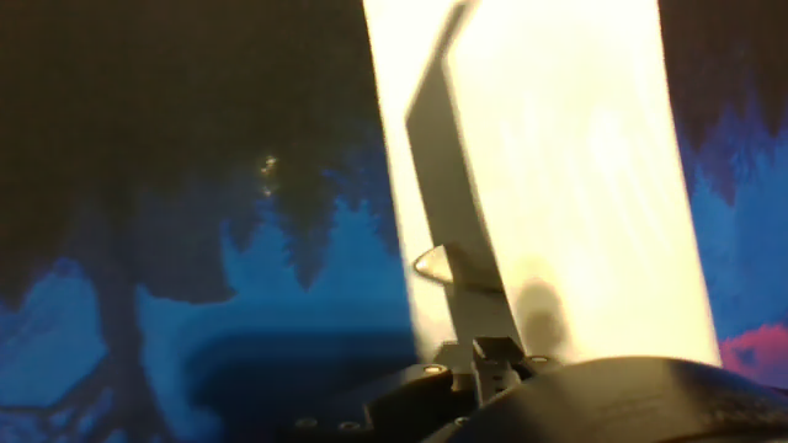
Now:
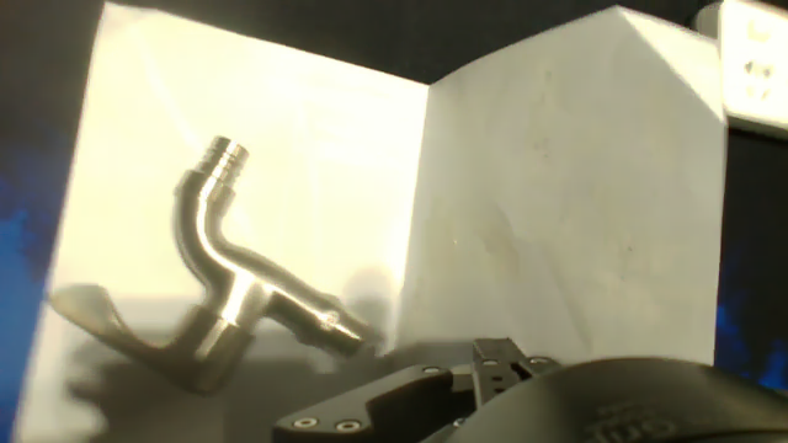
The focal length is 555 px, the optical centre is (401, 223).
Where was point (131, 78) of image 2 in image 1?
[403, 55]
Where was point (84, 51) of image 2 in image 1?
[361, 43]
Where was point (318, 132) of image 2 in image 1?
[564, 51]
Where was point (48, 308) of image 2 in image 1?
[410, 274]
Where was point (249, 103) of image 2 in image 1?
[500, 44]
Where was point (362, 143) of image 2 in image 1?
[604, 48]
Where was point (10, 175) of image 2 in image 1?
[345, 171]
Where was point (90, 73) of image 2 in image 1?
[372, 62]
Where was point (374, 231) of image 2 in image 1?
[640, 128]
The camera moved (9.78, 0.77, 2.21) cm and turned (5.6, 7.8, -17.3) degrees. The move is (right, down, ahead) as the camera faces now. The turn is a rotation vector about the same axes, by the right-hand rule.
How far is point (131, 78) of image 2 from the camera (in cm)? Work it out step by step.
Same point in image 1: (403, 55)
Lens distortion: small
Without the rotation = (403, 55) rotated by (-5.6, -7.8, 17.3) degrees = (370, 108)
Shift in x = 370 - 131 = 239 px
Pixels from centre = 370 - 401 = -31 px
Depth = (focal length · move right - pixels from centre · move ahead) / shift = (555 · 9.78 - (-31) · 2.21) / 239 = (5427.9 - (-68.51)) / 239 = 5496.41 / 239 = 23.0 cm
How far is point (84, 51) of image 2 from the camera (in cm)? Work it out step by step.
Same point in image 1: (361, 43)
Lens distortion: small
Without the rotation = (361, 43) rotated by (-5.6, -7.8, 17.3) degrees = (334, 84)
Shift in x = 334 - 84 = 250 px
Pixels from centre = 334 - 401 = -67 px
Depth = (focal length · move right - pixels from centre · move ahead) / shift = (555 · 9.78 - (-67) · 2.21) / 250 = (5427.9 - (-148.07)) / 250 = 5575.97 / 250 = 22.3 cm
